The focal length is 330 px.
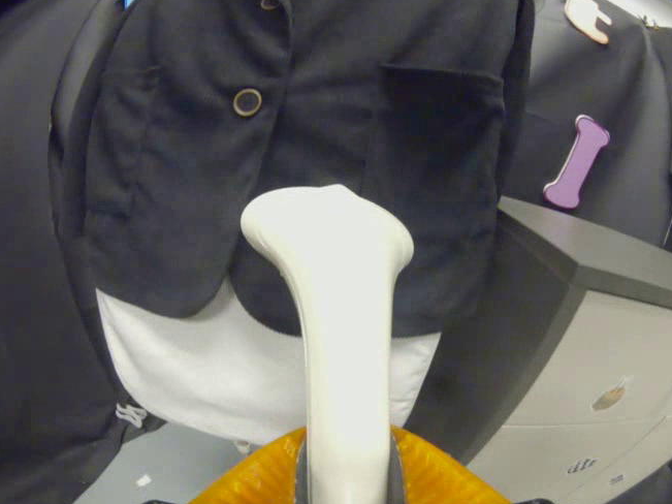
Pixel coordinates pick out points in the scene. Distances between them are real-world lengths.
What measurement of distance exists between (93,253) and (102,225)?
0.125 ft

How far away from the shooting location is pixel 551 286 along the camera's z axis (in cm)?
18.3

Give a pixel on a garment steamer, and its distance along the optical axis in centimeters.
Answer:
(340, 334), 12.4 centimeters

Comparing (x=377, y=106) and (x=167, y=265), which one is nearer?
(x=377, y=106)

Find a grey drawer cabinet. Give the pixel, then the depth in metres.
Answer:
(613,365), 0.182 metres

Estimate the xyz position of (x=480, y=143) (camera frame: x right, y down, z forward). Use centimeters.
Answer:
(10.6, -9.8, 22.2)

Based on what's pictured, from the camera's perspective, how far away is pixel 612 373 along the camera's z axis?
0.18 meters

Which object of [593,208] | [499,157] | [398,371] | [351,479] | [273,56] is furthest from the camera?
[593,208]

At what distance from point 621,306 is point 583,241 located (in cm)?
8.9

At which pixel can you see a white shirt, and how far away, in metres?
(221, 365), 0.288 metres

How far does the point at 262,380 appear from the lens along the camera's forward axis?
28.7 centimetres

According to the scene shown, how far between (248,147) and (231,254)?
0.311ft

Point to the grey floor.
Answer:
(149, 478)

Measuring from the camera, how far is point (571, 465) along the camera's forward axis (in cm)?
23.3

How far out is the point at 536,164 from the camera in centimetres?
70.0

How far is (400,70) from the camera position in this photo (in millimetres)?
206

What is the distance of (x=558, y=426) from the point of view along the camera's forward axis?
21.0 centimetres

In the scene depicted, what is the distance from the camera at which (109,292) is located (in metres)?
0.28

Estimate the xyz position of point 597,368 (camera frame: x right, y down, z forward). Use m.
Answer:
(0.205, 0.096, 0.184)

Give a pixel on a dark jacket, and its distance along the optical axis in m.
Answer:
(324, 117), 0.222 m

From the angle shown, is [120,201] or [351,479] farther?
[120,201]

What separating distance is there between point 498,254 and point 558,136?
689 mm
